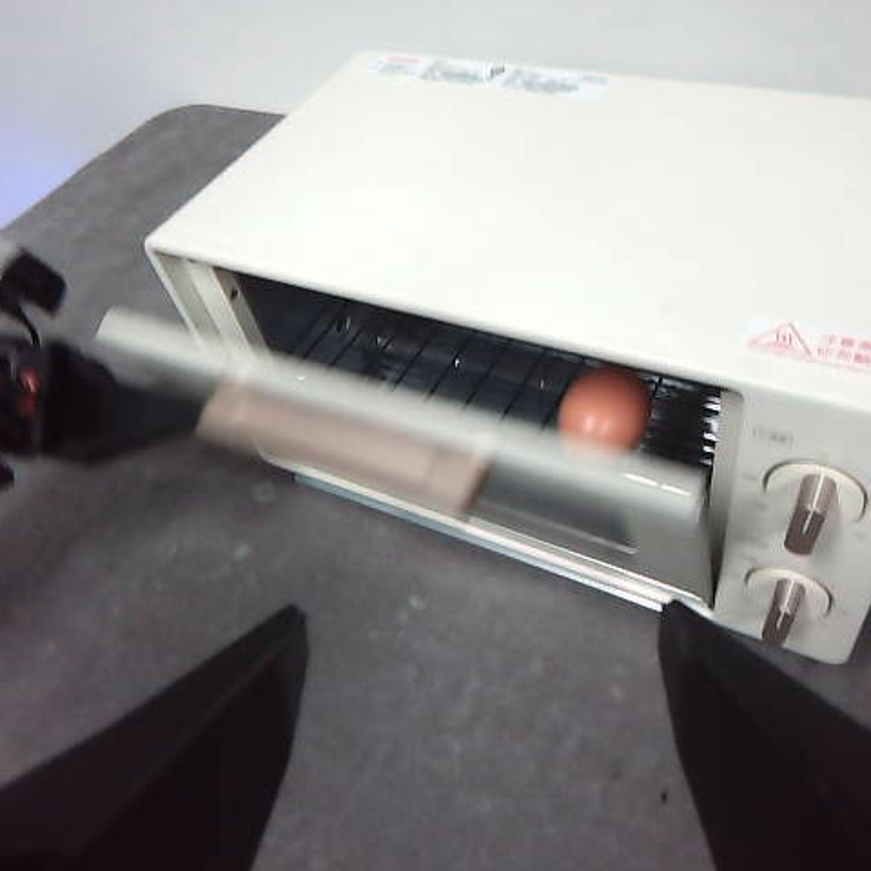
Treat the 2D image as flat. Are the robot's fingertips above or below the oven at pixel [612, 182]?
below
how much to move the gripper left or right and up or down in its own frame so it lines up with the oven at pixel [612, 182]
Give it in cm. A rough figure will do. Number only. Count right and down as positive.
[6, -4]
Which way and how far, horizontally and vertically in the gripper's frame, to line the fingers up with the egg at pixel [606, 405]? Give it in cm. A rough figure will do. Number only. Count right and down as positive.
[6, 6]
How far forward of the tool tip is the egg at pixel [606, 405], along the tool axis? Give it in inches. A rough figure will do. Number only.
11
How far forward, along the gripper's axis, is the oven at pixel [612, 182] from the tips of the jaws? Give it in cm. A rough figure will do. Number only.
29
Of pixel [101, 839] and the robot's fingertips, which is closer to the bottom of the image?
pixel [101, 839]
